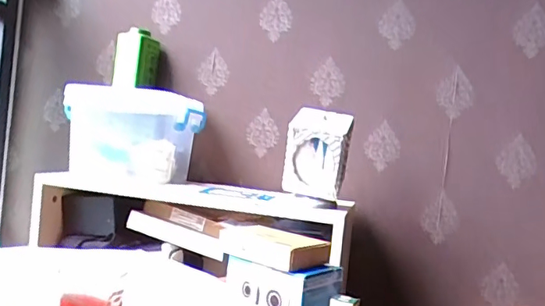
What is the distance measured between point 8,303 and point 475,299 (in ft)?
2.903

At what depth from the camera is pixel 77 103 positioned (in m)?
1.021

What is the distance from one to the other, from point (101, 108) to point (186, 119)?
0.171 m

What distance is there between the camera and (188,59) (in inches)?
46.93

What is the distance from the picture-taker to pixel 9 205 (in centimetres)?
123.2

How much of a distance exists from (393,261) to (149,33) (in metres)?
0.751

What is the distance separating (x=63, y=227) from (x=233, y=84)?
18.77 inches

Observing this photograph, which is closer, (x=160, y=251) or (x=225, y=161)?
(x=160, y=251)

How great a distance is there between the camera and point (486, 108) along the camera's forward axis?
106.7 cm

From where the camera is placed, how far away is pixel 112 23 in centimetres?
114.3

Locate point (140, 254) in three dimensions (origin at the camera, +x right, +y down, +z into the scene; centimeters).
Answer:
(-17.2, 13.2, 64.8)

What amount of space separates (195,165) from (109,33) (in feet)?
1.206

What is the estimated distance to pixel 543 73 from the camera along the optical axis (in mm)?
1027

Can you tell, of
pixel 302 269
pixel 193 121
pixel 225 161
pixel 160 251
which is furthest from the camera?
pixel 225 161

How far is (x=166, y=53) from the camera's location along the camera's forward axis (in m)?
1.175

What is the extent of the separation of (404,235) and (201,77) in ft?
1.906

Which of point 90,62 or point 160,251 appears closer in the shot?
point 160,251

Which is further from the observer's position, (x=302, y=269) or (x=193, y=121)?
(x=193, y=121)

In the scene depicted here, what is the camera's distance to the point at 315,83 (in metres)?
1.138

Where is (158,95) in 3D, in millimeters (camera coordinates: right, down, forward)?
(-230, -116, 1002)

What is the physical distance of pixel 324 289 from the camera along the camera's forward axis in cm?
60.1

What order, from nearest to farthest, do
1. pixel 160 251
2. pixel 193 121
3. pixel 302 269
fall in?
1. pixel 302 269
2. pixel 160 251
3. pixel 193 121

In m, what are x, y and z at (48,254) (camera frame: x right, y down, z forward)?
(-0.274, 0.125, 0.610)
